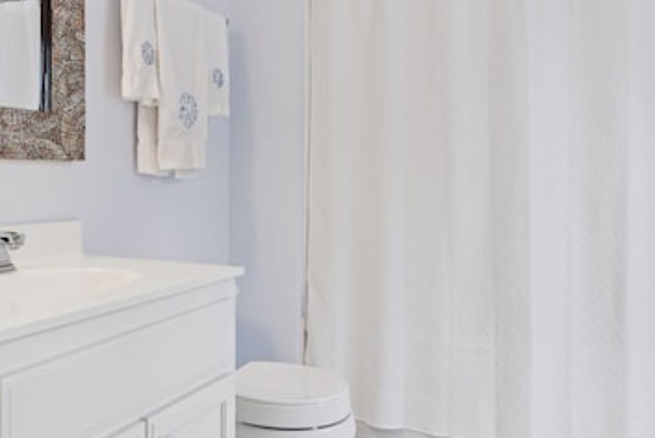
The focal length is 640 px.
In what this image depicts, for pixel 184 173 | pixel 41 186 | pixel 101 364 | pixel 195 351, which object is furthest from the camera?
pixel 184 173

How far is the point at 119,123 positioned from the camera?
5.88ft

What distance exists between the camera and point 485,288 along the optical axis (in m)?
2.19

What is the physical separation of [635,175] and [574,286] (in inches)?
15.2

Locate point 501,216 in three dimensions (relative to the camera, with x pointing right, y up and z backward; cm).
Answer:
(56, 1, -215)

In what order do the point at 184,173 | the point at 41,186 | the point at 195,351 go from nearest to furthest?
the point at 195,351 → the point at 41,186 → the point at 184,173

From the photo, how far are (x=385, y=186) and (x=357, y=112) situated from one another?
29 centimetres

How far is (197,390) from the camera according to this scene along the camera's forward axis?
1.30m

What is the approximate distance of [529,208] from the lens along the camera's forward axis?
211 cm

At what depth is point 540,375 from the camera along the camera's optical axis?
2144 mm

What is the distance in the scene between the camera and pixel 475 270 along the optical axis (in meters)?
2.20

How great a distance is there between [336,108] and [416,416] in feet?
3.68

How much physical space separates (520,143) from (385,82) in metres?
0.50

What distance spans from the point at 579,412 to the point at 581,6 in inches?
49.9

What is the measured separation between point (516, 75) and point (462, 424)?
117 centimetres

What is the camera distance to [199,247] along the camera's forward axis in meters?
2.22

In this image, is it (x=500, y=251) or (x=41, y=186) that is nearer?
(x=41, y=186)

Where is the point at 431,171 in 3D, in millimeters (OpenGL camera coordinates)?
(352, 167, -2235)

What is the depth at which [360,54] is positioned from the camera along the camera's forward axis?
7.53 ft

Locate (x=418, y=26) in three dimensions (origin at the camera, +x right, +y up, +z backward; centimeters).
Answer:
(31, 67, -223)

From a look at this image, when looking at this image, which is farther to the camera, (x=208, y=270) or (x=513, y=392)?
(x=513, y=392)

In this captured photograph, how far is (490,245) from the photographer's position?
7.14 feet

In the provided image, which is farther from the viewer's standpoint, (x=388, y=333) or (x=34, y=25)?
(x=388, y=333)
